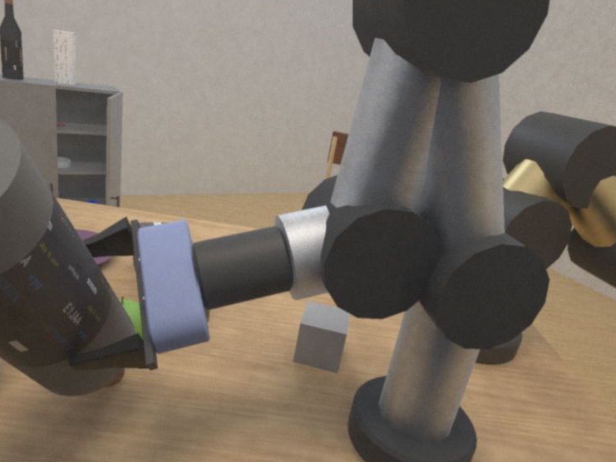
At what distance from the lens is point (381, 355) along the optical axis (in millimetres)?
605

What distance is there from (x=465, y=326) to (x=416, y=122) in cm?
16.5

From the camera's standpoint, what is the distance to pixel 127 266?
711mm

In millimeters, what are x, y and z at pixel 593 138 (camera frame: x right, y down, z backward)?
(333, -108, -535)

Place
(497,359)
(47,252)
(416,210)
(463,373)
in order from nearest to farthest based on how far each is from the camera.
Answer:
(47,252)
(416,210)
(463,373)
(497,359)

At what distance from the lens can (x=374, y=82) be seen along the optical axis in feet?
1.05

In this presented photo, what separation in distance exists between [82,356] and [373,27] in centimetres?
30.3

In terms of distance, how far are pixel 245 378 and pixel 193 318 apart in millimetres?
218

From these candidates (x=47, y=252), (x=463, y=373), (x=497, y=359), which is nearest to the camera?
(x=47, y=252)

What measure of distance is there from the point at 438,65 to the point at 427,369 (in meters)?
0.26

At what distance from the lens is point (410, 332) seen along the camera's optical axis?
40.9 centimetres

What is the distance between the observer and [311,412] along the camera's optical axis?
0.48 meters

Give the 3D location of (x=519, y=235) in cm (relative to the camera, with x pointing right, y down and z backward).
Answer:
(25.9, 0.6, -56.3)

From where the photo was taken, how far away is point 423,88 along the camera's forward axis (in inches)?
11.96

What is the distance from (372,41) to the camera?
1.090 ft

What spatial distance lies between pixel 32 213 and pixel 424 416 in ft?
1.17

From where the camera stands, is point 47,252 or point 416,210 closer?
point 47,252

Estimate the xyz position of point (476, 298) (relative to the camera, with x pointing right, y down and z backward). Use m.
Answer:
(0.130, 0.052, -0.352)

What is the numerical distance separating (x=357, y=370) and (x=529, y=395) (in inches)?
8.74

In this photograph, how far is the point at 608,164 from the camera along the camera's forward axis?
0.56 meters

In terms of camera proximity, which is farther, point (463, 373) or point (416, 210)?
point (463, 373)

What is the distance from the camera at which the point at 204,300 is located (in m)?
0.35
